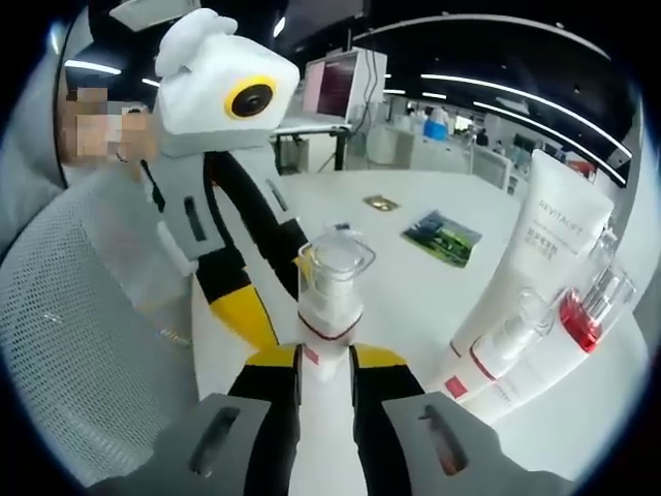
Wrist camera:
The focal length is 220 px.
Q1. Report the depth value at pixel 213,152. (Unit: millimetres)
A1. approx. 116 millimetres

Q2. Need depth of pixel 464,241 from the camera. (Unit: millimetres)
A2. approx. 338 millimetres

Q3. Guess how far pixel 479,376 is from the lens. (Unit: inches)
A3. approx. 3.3 inches

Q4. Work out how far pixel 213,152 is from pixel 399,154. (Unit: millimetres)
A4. approx. 3617 millimetres

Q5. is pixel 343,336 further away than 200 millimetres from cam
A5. no

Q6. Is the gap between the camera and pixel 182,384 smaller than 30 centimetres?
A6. yes

